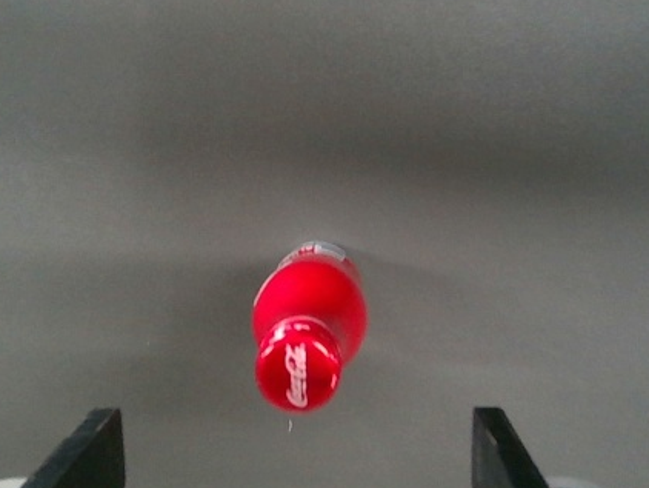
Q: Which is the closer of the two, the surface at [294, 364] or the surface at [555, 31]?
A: surface at [294, 364]
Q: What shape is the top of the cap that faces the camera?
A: Round, like a disc
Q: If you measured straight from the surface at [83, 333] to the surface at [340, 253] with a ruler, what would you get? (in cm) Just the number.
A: 16.9
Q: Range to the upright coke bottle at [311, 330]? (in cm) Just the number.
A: 20.8
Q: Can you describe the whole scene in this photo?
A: A red Coca-Cola bottle stands on a plain grey surface, seen from above with its cap toward the camera. The dark tips of a gripper show at the bottom left and bottom right corners. Nothing else sits on the surface around the bottle.
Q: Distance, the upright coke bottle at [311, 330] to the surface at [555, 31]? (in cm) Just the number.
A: 26.8
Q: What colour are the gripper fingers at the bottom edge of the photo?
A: The gripper fingers are black.
